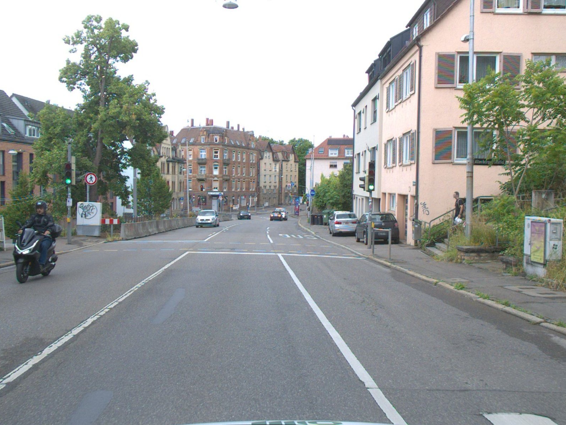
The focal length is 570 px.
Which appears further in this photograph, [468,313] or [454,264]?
[454,264]

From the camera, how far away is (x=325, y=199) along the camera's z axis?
48.7 meters

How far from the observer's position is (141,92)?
3548 centimetres

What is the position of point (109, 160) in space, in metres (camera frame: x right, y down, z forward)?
(-11.25, -3.22, 36.78)

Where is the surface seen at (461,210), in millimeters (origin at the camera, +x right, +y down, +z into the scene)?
(6627, -66, 21447)

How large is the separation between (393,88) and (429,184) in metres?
8.70

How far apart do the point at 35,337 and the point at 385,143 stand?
27.8 metres

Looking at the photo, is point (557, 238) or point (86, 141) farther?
point (86, 141)

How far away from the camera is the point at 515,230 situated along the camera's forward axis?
15275mm

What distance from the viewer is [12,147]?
54828 mm

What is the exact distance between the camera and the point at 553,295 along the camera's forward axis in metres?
10.9

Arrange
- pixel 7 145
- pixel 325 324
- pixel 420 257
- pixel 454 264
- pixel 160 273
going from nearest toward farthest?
pixel 325 324, pixel 160 273, pixel 454 264, pixel 420 257, pixel 7 145

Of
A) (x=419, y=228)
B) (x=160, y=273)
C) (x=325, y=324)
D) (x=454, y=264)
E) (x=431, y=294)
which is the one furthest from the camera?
(x=419, y=228)

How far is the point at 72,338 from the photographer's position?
6934 millimetres

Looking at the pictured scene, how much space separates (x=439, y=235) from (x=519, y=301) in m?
12.6

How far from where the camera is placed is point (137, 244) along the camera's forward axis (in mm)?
26009

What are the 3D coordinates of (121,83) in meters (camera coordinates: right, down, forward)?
(-10.50, -8.02, 36.92)

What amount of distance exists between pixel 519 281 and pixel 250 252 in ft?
35.6

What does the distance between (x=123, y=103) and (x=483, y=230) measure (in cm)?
2585

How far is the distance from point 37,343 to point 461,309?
6.82 metres

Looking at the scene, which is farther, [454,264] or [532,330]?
[454,264]

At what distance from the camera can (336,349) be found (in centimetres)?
655

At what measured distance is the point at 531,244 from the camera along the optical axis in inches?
532
